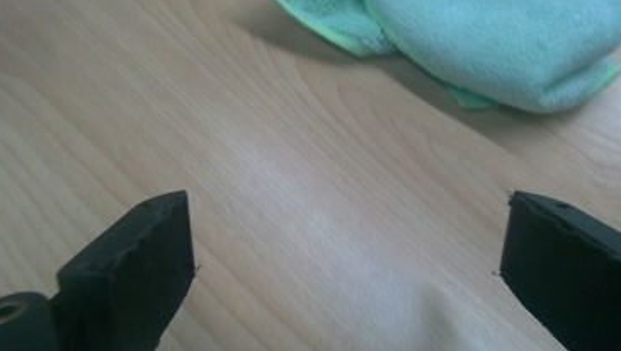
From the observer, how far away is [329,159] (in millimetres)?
170

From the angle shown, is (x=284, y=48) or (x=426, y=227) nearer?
(x=426, y=227)

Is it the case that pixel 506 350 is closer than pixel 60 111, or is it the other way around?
pixel 506 350

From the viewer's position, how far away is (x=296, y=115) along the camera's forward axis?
18.4cm

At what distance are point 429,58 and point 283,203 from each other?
93mm

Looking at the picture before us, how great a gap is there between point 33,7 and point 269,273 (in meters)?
0.24

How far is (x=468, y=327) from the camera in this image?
0.426 ft

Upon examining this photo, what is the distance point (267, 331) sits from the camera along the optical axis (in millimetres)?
134

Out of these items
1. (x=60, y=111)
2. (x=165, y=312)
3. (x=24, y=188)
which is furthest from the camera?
(x=60, y=111)

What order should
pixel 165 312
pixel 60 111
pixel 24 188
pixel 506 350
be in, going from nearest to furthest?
1. pixel 165 312
2. pixel 506 350
3. pixel 24 188
4. pixel 60 111

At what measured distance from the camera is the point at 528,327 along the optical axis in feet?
0.42

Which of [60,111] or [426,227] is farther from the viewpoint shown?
[60,111]

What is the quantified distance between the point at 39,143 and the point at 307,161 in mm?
136

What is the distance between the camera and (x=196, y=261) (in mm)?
150

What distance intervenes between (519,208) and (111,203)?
161 mm

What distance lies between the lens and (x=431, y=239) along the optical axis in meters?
0.15

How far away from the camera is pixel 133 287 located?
6.7 cm

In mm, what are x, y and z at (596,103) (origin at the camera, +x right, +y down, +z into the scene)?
(136, -35, 175)

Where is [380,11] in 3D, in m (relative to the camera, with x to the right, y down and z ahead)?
(0.035, -0.081, 0.185)

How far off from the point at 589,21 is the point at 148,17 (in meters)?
0.23

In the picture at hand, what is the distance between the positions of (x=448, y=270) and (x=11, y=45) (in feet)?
0.91

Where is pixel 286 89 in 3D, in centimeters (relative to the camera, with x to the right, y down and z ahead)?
(-1.2, -4.4, 19.3)

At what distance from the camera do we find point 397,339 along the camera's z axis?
13.0 cm
